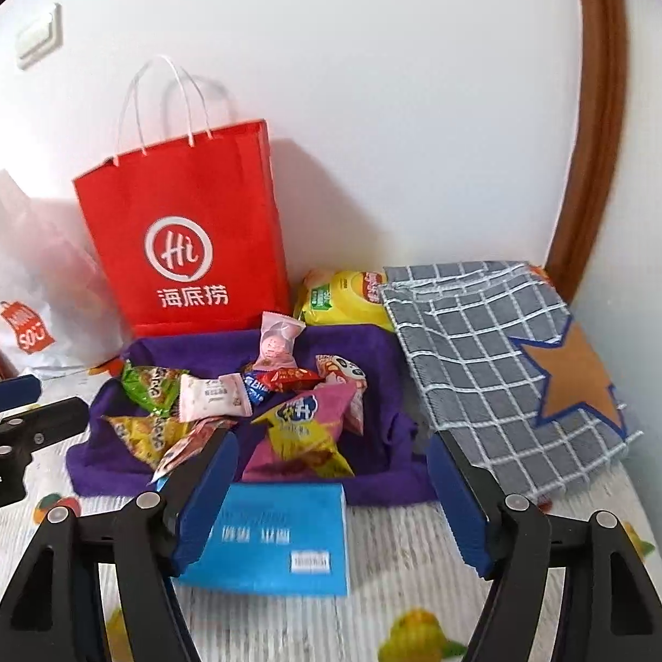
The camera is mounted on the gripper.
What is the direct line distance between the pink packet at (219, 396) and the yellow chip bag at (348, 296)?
21.3 cm
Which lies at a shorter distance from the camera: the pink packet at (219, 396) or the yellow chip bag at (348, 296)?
the pink packet
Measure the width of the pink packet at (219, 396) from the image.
3.9 cm
